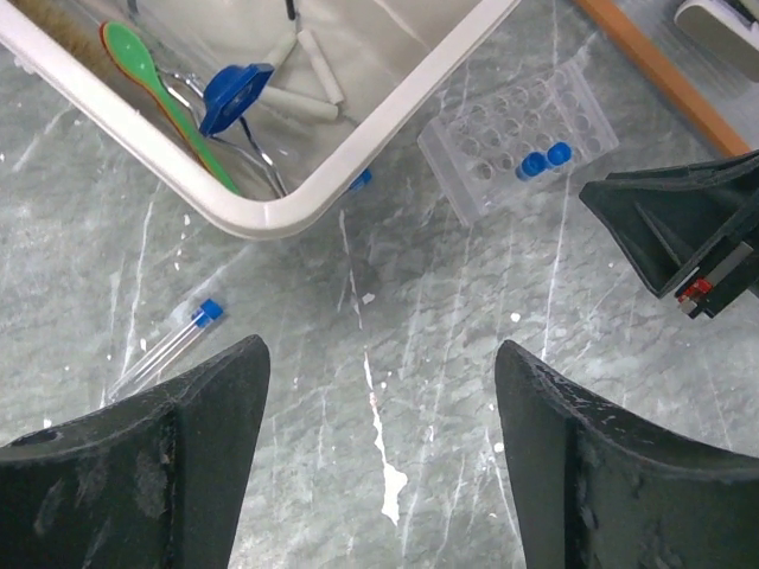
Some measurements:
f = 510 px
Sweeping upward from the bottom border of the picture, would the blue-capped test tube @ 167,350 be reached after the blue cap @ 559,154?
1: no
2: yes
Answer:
1: no
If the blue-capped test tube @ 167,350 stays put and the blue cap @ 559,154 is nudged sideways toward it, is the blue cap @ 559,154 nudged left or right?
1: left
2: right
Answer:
1: left
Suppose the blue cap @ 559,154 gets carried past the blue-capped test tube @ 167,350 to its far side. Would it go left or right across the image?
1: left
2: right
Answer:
1: left
